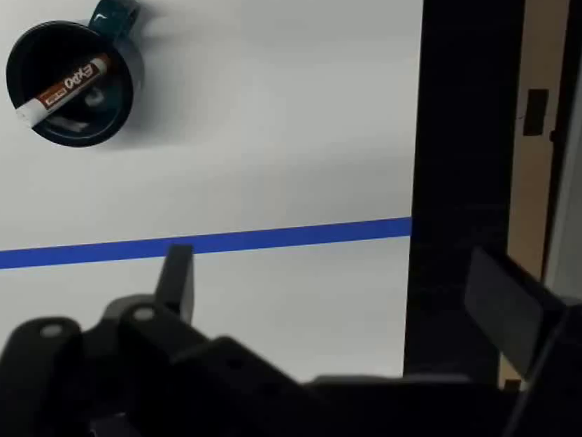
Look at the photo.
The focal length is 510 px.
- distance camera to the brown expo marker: 419 mm
